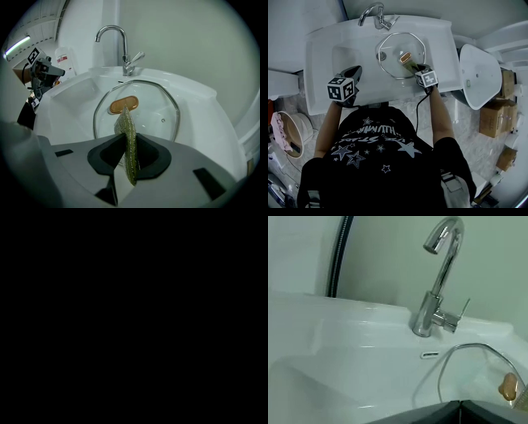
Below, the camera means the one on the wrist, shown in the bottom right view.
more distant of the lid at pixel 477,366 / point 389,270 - point 389,270
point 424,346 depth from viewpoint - 13.8in
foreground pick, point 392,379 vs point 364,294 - point 392,379
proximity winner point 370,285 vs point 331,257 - point 331,257
